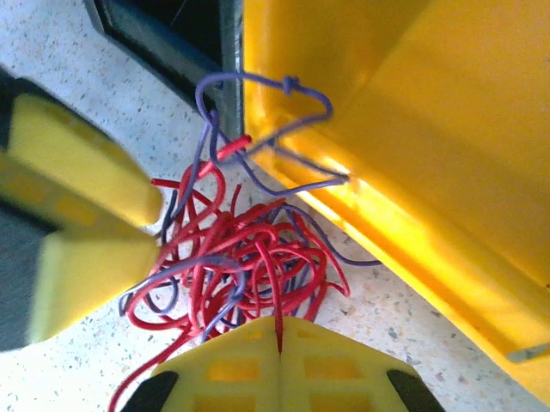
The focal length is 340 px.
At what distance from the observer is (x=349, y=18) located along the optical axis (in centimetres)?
10.8

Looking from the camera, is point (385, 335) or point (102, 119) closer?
point (385, 335)

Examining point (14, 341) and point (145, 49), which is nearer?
point (14, 341)

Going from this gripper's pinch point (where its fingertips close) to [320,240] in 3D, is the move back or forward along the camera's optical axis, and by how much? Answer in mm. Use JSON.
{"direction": "forward", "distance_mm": 48}

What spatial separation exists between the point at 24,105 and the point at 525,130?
0.17 m

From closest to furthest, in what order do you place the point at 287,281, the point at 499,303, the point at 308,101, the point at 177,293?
1. the point at 499,303
2. the point at 308,101
3. the point at 287,281
4. the point at 177,293

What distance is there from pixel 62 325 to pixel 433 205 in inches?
4.09

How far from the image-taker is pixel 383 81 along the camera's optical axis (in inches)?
5.36

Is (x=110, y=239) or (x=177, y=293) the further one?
(x=177, y=293)

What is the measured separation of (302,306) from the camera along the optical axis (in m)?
0.14

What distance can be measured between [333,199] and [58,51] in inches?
9.51

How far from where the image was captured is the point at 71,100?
0.739ft

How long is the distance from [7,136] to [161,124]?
3.47 inches

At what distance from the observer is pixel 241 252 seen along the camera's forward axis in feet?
0.42

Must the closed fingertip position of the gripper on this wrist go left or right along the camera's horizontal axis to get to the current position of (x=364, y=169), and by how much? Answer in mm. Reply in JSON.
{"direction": "right", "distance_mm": 24}

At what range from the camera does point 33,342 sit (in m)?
0.09

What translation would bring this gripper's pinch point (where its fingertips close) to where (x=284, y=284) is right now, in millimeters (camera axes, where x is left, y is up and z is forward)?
(-2, 4, 45)

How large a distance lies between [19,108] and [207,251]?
81 mm

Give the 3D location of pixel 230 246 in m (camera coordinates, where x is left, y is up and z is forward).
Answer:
(0.017, -0.014, 0.129)

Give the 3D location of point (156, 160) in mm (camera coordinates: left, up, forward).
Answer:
(67, 28, 188)

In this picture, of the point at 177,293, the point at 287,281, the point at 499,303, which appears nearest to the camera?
the point at 499,303

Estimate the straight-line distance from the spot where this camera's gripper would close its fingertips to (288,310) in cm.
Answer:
4.1

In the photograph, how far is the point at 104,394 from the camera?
0.19 metres

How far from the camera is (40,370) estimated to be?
0.21m

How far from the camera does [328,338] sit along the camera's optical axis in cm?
7.6

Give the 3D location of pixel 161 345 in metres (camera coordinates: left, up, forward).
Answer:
(0.060, -0.071, 0.174)

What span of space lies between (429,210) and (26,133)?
5.14 inches
